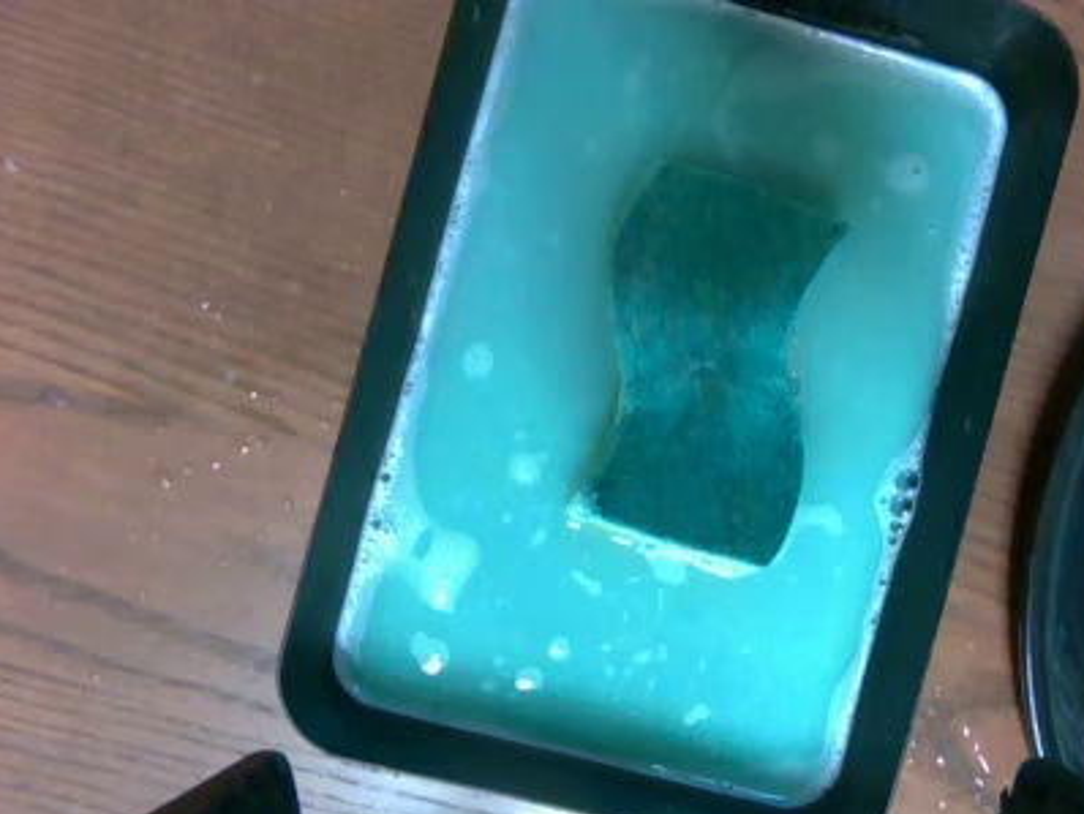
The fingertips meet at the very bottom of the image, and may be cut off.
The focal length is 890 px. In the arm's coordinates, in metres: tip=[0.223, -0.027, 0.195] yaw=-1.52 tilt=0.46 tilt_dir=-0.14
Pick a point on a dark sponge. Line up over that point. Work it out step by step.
Dark sponge: pixel (709, 366)
Spot straight below the gripper: (589, 592)
Offset right in the image ≈ 0.039 m
Offset up in the image ≈ 0.074 m
Image right, in the arm's axes = (cos(yaw), sin(yaw)) = (cos(-1.52), sin(-1.52)) = (0.051, -0.999)
Image up, in the arm's axes = (-sin(yaw), cos(yaw)) = (0.999, 0.051)
Move = offset right · image right + offset up · image up = 0.039 · (0.051, -0.999) + 0.074 · (0.999, 0.051) = (0.076, -0.035) m
Goal = tip + move = (0.223, -0.027) + (0.076, -0.035) = (0.299, -0.062) m
Length of the move = √(0.076² + (-0.035)²) = 0.084 m
Already lined up (within 0.02 m)? 0.084 ≥ 0.02, so no
